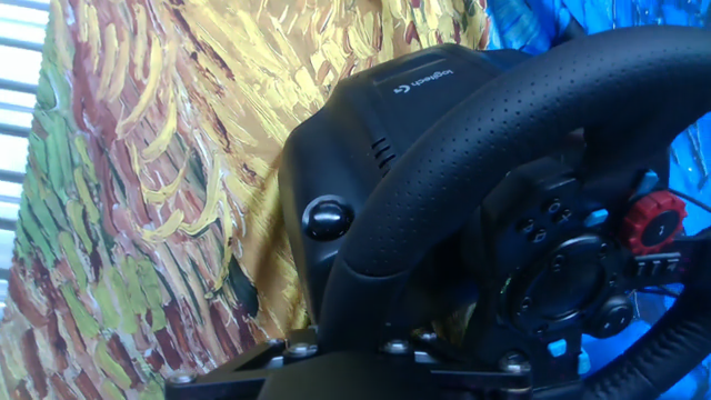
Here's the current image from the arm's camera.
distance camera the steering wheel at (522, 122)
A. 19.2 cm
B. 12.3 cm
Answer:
A
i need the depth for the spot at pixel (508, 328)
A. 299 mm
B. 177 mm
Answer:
A
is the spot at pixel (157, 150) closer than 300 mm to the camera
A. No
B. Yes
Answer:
A
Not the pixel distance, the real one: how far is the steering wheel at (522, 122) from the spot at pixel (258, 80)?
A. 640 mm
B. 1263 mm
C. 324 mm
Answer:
C
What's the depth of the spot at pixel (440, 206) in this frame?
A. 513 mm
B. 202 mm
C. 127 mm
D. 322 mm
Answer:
B
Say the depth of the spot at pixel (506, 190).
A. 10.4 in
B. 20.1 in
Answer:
A
